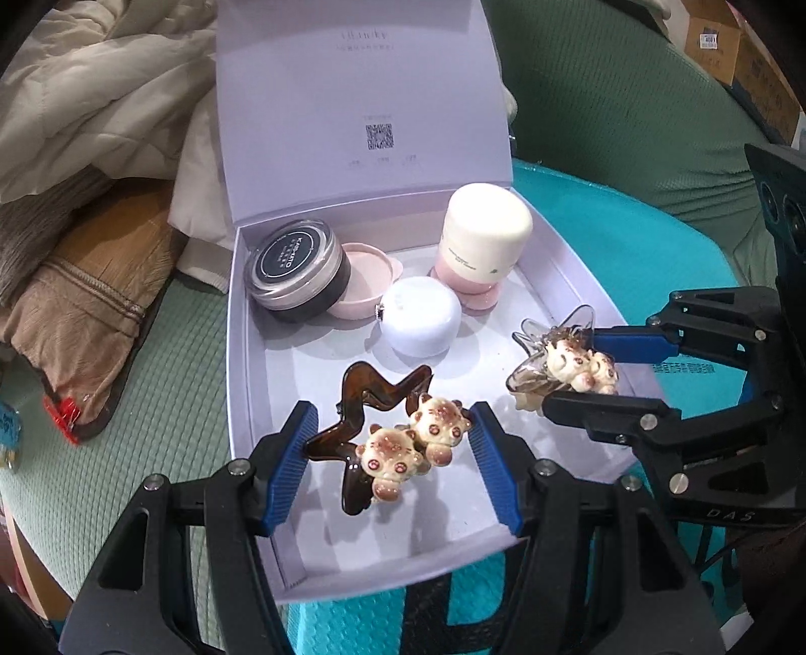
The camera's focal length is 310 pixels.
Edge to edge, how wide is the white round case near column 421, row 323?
5.0 centimetres wide.
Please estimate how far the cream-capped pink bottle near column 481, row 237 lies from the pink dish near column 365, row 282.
They're about 8.0 centimetres apart.
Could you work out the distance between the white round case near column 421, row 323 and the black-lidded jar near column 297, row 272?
Estimated: 7.8 centimetres.
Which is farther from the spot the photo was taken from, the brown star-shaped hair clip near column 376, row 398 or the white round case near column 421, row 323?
The white round case is more distant.
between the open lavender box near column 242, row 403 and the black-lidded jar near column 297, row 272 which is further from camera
I think the black-lidded jar.
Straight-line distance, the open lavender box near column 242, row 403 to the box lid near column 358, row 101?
roughly 22.4 centimetres
